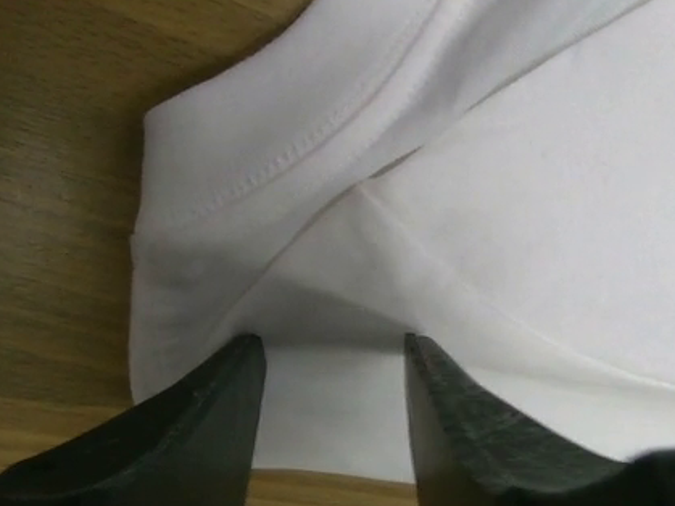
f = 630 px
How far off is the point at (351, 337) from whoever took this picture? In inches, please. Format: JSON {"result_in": 6.1}
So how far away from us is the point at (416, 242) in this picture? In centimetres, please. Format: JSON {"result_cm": 14.9}
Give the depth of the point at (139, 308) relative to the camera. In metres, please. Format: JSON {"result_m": 0.141}
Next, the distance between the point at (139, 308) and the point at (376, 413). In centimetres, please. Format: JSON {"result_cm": 6.7}
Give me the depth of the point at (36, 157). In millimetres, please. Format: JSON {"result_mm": 127}
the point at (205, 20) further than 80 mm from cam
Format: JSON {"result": true}
